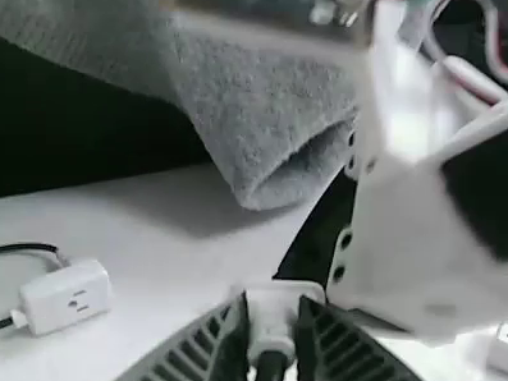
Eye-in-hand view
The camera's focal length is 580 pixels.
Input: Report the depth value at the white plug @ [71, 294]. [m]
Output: approx. 0.340 m
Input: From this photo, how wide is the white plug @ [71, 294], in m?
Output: approx. 0.033 m
